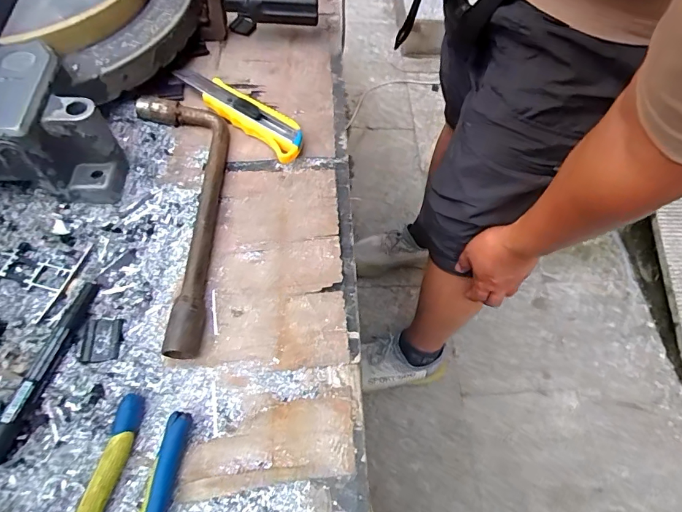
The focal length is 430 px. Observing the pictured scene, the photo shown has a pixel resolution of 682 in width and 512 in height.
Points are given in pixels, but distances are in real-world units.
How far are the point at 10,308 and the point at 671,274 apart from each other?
4.324 ft

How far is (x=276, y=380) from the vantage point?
0.318 meters

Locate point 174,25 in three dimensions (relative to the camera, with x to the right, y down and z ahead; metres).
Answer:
(-0.163, -0.228, 0.436)

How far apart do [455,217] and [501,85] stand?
0.182 meters

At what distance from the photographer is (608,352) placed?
107.2 cm

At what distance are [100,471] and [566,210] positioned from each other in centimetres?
40.8

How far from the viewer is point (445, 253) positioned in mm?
665

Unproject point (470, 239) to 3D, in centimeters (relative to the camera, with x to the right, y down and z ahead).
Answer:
(18.5, -2.4, 60.0)

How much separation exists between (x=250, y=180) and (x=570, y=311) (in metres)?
1.025

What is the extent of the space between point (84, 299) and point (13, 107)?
0.149 metres

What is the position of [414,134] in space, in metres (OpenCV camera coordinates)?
(0.247, -0.401, 1.409)

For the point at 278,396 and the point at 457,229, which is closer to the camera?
the point at 278,396

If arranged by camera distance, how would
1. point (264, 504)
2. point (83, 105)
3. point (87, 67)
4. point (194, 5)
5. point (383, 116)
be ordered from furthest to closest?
point (383, 116) → point (194, 5) → point (87, 67) → point (83, 105) → point (264, 504)

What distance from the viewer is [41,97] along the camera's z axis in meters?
0.345

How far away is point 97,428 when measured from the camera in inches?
12.02

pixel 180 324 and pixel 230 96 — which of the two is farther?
pixel 230 96

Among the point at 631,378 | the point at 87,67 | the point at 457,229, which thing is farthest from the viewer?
the point at 631,378

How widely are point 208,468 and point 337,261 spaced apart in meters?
0.176

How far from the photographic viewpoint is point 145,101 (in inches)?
16.44

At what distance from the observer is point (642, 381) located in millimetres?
1043

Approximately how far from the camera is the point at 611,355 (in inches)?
42.09

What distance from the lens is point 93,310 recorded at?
34.6 cm

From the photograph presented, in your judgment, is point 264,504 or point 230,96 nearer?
point 264,504
